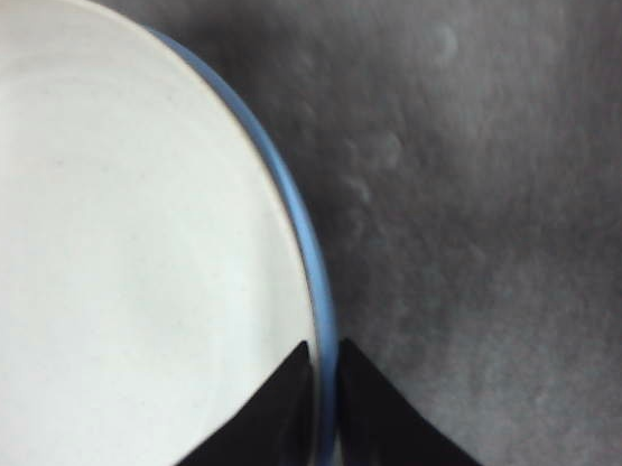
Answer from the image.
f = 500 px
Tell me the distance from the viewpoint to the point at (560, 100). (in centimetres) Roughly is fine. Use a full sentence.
The point at (560, 100) appears at a camera distance of 17 cm.
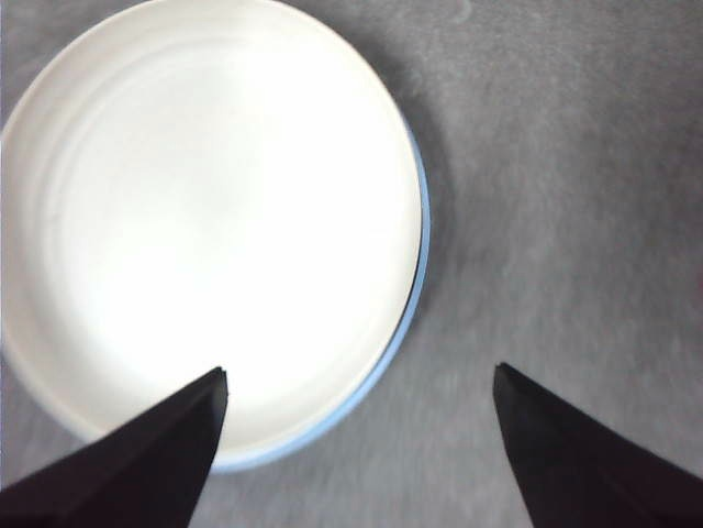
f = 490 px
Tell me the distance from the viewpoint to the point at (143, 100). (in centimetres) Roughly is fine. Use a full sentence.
The point at (143, 100) appears at a camera distance of 26 cm.
